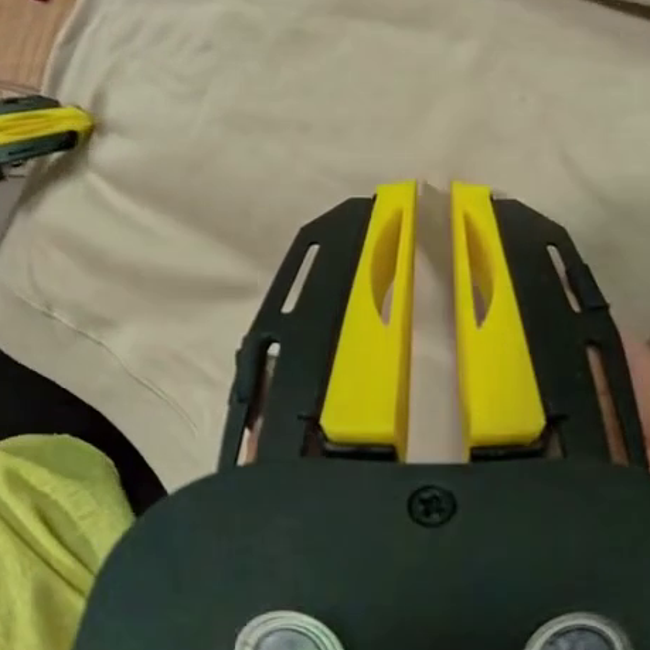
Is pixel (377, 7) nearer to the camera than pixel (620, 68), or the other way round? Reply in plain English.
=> Pixel (620, 68) is nearer the lens.
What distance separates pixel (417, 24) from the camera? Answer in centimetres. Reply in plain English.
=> 16.6 cm or so.
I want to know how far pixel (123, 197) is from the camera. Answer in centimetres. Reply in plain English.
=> It's about 34.8 cm away.
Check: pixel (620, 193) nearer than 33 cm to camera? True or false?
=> true
